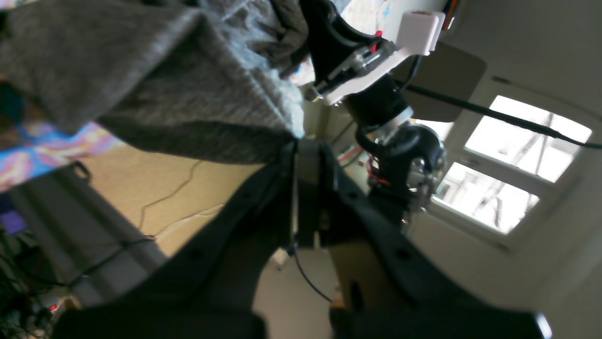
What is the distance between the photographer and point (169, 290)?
5.4 cm

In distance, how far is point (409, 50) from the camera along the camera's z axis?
231mm

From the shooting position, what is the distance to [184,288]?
5.4 cm

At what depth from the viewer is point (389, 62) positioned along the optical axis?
23.0 cm

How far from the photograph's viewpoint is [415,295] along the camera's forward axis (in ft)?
0.176

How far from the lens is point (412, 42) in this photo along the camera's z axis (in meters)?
0.228

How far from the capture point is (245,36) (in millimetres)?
218

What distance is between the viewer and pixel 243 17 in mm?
210
